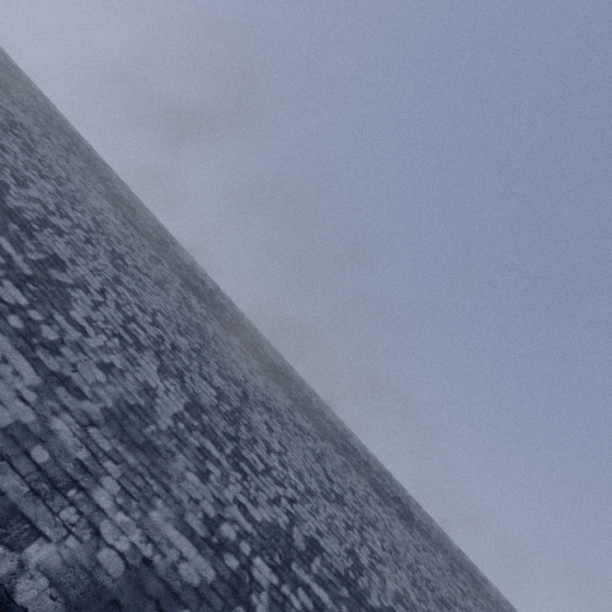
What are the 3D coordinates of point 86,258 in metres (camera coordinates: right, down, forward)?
(-4.52, -0.95, 8.64)

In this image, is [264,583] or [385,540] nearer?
[264,583]

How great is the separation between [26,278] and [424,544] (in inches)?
437

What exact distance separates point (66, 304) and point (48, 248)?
1.52m

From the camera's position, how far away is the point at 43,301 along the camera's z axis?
6684 mm

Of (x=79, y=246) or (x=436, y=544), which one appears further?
(x=436, y=544)

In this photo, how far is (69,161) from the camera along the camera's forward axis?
1156 cm

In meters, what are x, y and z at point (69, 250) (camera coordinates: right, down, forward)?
(-4.71, -1.06, 8.34)

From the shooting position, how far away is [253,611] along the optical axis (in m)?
5.12

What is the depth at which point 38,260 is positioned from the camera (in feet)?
24.1

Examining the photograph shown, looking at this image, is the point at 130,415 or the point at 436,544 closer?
the point at 130,415

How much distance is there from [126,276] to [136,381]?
330 centimetres

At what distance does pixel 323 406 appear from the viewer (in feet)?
39.4

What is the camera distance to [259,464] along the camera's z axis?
7785 mm

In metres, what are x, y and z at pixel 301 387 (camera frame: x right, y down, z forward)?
(-0.13, 2.48, 11.97)

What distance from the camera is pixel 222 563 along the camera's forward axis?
5.37 m

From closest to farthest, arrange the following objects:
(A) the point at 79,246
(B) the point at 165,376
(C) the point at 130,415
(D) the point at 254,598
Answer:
(D) the point at 254,598, (C) the point at 130,415, (B) the point at 165,376, (A) the point at 79,246

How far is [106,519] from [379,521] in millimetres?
7058

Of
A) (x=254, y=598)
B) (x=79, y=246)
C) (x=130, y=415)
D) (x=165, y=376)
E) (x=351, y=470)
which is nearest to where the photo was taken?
(x=254, y=598)

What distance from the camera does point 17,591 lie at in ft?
11.7

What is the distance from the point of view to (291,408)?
1084 cm

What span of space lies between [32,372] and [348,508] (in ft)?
22.7

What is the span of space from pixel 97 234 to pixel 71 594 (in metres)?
7.82
